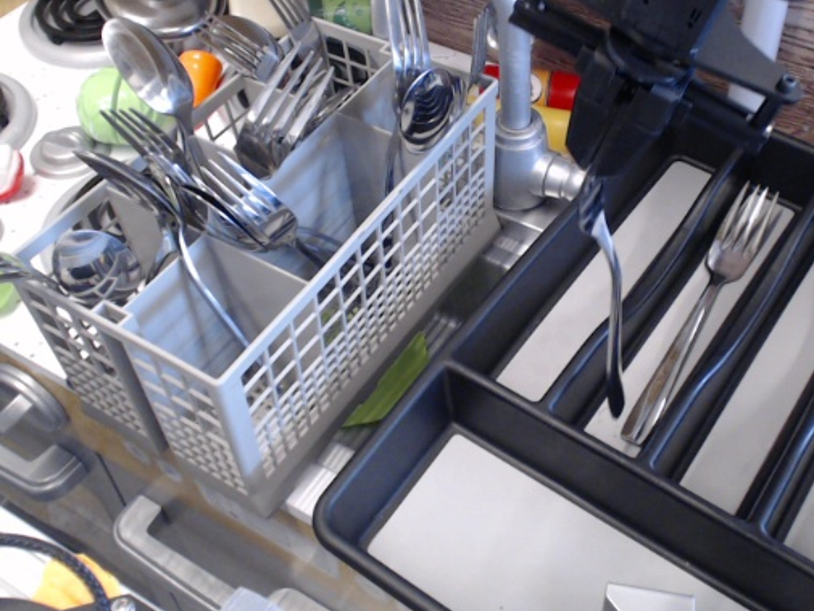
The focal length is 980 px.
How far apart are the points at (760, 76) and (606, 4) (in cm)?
5.6
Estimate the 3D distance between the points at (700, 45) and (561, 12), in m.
0.055
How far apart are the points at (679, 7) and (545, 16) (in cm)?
5.2
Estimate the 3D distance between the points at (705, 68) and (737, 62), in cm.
1.3
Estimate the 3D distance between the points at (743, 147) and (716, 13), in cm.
5.5
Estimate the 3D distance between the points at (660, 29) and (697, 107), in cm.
3.5
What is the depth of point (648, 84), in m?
0.344
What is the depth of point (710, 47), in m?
0.328
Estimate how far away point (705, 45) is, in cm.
32.8
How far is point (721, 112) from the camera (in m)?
0.338
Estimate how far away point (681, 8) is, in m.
0.312
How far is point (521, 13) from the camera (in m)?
0.347
